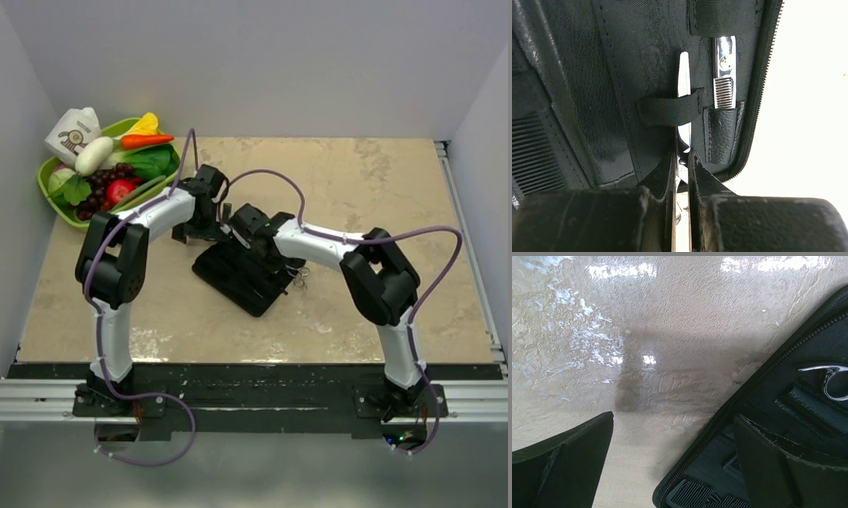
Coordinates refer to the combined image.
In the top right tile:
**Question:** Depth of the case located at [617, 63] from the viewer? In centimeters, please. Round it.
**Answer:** 10 cm.

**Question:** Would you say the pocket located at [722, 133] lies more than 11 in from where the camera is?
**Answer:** Nope.

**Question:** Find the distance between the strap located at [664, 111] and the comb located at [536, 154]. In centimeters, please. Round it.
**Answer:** 7 cm.

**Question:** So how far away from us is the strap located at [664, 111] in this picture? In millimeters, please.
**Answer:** 120 mm.

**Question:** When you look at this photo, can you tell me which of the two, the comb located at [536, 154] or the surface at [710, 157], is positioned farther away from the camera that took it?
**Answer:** The surface at [710, 157].

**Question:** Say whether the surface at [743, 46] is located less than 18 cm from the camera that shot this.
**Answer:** Yep.

